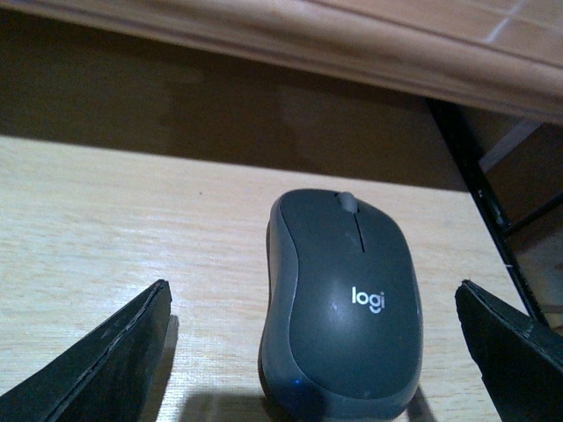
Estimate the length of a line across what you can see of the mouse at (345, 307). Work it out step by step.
Actual span ≈ 5.4 cm
Endpoints: (269, 302), (421, 312)
Apparent span = √((421 - 269)² + (312 - 302)²) = 152 px
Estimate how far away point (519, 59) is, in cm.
15.4
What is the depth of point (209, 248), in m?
0.150
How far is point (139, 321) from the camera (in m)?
0.082
